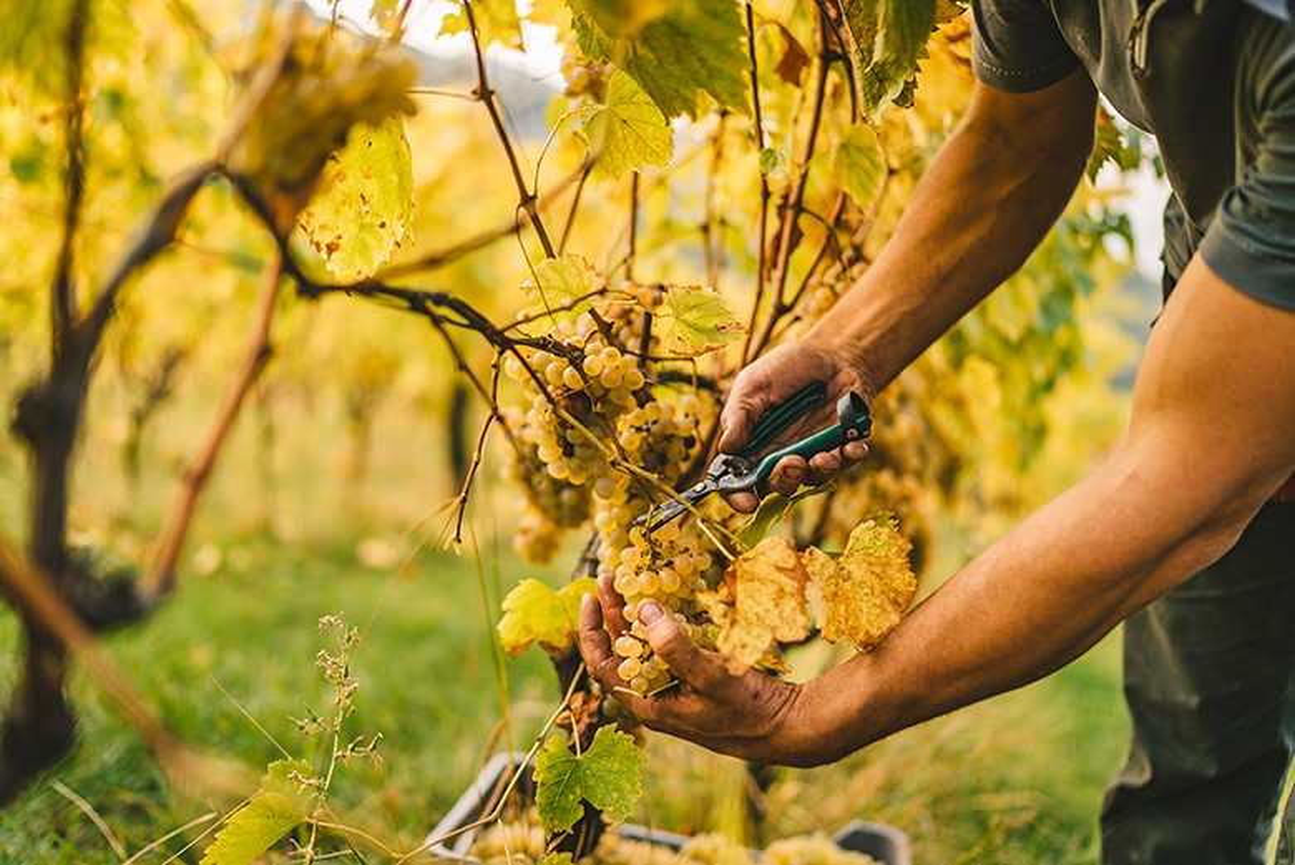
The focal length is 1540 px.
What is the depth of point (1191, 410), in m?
0.87
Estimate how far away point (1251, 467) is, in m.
0.87
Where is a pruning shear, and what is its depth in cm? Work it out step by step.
Location: (761, 437)
Edge pixels: (633, 523), (862, 397)
Apparent size = √((862 - 633)² + (523 - 397)²) = 261 px
Real size ≈ 18.0 cm
Distance = focal length · real size / apparent size = 1540 · 18.0 / 261 = 106.2 cm
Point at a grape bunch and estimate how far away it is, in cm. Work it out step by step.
Location: (598, 462)
Edge pixels: (578, 319), (661, 684)
Apparent size = √((661 - 578)² + (684 - 319)²) = 374 px
Real size ≈ 26.4 cm
Distance = focal length · real size / apparent size = 1540 · 26.4 / 374 = 108.7 cm
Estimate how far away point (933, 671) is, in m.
0.95
